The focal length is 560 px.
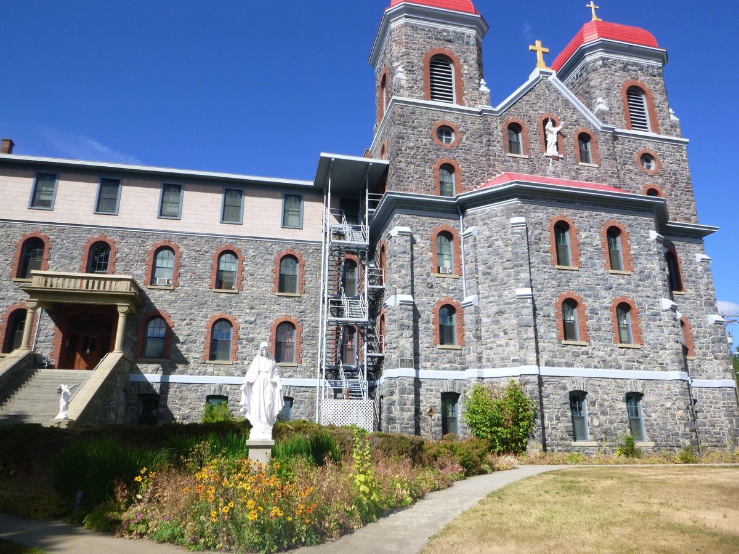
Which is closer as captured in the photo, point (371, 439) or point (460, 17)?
point (371, 439)

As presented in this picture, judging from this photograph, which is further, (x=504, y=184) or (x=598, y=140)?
(x=598, y=140)

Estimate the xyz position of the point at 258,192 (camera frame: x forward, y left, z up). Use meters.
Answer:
(28.53, 5.65, 4.27)

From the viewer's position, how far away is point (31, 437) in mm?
13688

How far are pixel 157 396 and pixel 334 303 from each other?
29.4 ft

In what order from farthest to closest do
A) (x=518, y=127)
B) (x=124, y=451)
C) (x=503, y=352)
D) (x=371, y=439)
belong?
(x=518, y=127)
(x=503, y=352)
(x=371, y=439)
(x=124, y=451)

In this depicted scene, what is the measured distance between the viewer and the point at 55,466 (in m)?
11.9

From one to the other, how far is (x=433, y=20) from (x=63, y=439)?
24737 mm

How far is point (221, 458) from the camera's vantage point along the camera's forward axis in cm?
1166

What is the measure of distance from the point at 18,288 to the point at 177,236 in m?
7.29

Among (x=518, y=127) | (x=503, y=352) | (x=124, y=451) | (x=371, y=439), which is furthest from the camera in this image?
(x=518, y=127)

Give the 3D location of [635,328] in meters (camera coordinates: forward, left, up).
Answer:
(22.62, -10.71, -2.07)

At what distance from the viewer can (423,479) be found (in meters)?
13.8

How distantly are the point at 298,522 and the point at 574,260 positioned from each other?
57.5 ft

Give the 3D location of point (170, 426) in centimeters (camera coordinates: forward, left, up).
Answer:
(1586, 561, -423)

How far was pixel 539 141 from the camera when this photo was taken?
26.9 m

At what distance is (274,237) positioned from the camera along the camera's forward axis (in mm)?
27859

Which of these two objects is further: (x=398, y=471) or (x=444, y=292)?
(x=444, y=292)

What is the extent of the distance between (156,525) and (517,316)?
50.9 ft

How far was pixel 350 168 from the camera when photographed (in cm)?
2673

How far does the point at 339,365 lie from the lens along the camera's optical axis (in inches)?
1001

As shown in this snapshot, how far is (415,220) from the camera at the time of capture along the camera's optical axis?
24.4 m

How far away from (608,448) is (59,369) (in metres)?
22.7
